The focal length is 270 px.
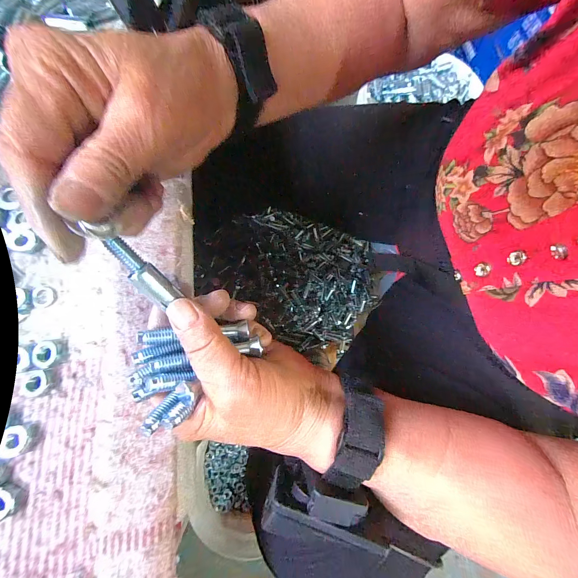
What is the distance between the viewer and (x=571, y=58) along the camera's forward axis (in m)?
0.15

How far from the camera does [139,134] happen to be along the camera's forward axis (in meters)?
0.11

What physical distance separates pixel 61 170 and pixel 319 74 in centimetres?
16.9

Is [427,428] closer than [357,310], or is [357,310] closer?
[427,428]

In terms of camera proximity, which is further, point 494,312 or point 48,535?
point 494,312

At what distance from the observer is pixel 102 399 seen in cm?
16.3

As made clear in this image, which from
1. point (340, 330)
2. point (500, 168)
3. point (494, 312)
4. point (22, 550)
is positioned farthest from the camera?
point (340, 330)

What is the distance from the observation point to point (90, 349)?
6.85 inches

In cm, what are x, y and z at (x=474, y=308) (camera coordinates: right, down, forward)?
(16.9, 1.8, 24.2)

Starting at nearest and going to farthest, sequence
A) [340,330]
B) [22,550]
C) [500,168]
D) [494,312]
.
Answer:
[22,550], [500,168], [494,312], [340,330]

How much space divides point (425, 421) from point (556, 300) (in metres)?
0.12

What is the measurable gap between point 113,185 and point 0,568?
0.711 ft

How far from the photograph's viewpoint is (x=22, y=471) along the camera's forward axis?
15.8cm

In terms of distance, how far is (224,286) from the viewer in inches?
23.10

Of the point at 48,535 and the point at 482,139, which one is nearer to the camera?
the point at 48,535

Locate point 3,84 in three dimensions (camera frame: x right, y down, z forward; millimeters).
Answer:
(-220, -158, 205)

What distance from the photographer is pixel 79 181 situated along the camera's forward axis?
103mm

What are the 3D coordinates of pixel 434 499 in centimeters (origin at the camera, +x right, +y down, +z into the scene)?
(8.6, 12.5, 15.7)

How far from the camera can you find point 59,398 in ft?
0.55

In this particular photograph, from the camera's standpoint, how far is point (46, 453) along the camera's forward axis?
0.16 meters

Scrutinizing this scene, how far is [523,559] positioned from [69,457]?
0.873 ft

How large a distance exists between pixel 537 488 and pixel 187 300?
0.751ft
